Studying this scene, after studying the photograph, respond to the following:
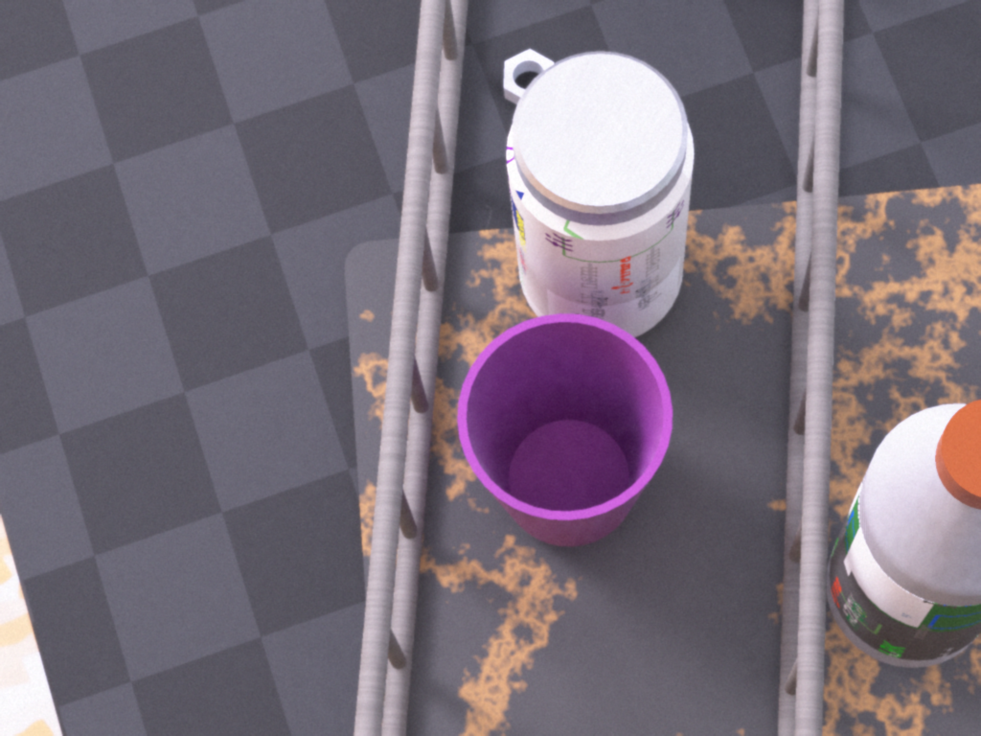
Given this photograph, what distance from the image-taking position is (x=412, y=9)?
900 millimetres

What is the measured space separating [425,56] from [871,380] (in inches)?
8.24

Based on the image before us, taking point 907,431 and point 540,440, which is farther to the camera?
point 540,440

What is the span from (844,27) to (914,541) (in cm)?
28.4

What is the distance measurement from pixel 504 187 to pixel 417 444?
0.113 m

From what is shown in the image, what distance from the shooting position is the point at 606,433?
836mm

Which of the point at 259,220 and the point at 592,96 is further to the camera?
the point at 259,220

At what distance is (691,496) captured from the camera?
2.727 feet

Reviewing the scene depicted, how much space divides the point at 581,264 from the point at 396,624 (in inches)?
6.05

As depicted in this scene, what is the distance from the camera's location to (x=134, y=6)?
90.6cm

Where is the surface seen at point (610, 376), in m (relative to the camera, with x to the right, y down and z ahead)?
(0.043, 0.003, 0.791)

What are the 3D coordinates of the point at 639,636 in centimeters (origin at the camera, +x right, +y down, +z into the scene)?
(5.5, 9.9, 81.6)

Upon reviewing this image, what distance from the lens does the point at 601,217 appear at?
725mm

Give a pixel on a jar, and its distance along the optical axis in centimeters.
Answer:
[601, 190], 72.2 centimeters

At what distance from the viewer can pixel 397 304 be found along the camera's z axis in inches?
30.07

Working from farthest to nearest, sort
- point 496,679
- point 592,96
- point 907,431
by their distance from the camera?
1. point 496,679
2. point 592,96
3. point 907,431

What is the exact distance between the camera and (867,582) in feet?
2.401

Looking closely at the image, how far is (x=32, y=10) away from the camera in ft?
2.980
